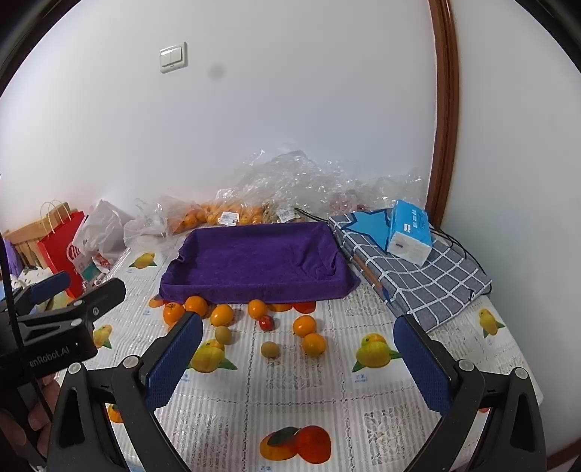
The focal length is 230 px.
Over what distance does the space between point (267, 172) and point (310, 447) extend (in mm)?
631

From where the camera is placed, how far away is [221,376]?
0.868 ft

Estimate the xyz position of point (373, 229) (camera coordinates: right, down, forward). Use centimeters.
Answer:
(19.0, -1.7, 50.5)

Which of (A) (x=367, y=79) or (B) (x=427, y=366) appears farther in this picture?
(A) (x=367, y=79)

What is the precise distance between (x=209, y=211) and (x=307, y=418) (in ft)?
1.912

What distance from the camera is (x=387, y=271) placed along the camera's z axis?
368mm

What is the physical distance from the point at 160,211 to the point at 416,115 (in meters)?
0.761

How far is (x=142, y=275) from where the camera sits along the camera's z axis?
458mm

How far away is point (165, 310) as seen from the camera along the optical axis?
0.331 metres

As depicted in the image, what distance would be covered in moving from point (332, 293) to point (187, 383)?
0.275 meters

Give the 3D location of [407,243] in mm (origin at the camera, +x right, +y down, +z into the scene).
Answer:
(231, 12, 413)

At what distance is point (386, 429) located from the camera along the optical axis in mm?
184

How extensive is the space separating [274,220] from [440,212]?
54.8 cm

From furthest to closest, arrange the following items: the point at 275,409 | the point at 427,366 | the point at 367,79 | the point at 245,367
the point at 367,79 > the point at 245,367 > the point at 275,409 > the point at 427,366

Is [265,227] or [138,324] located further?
[265,227]

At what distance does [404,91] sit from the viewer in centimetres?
52.1

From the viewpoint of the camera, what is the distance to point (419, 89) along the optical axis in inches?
20.14

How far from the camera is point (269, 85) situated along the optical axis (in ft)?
1.751

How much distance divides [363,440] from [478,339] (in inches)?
10.10

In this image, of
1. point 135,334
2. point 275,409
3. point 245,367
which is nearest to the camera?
point 275,409

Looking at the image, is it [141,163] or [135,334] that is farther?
[141,163]

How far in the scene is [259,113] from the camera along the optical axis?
577mm

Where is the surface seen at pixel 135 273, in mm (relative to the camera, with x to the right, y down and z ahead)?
(-374, 86, 461)
